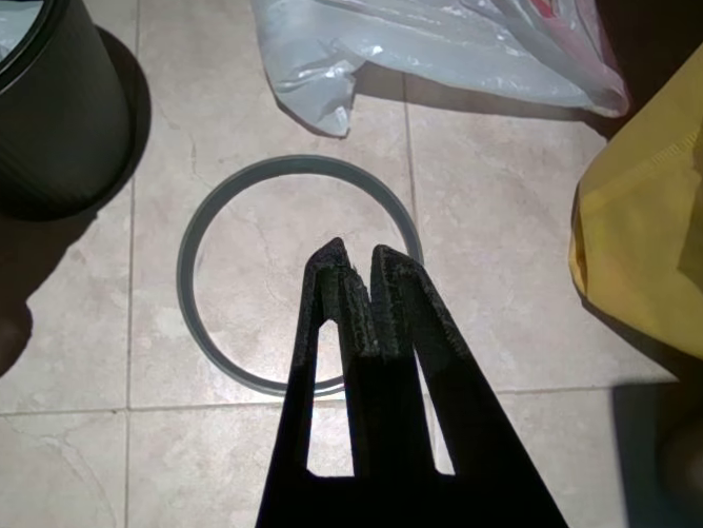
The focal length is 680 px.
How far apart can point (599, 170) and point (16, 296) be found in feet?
1.950

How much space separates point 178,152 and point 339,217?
0.618ft

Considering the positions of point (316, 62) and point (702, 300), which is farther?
point (316, 62)

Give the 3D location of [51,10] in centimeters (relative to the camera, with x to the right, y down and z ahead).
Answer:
(-21.9, -18.5, 48.5)

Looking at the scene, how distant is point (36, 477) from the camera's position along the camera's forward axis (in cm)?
63.2

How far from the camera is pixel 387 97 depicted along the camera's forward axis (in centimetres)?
74.4

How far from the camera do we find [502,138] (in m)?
0.732

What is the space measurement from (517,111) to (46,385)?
56.9 centimetres

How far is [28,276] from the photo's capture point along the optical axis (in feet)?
2.245

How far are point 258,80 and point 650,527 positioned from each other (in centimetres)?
59.7

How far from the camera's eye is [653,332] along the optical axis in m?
0.620

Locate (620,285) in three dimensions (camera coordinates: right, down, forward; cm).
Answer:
(24.7, 2.0, 63.2)

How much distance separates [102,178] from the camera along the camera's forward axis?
0.680m

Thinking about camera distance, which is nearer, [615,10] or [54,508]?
[54,508]

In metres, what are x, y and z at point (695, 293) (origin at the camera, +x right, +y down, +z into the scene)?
(0.285, 0.025, 0.572)

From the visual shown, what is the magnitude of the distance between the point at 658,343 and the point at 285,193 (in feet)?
1.328

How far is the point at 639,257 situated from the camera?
1.988 feet

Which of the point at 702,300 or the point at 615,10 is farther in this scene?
the point at 615,10

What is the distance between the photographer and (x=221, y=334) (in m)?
0.669

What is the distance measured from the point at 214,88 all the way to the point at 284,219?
17.2cm

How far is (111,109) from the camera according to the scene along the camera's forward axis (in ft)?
2.112
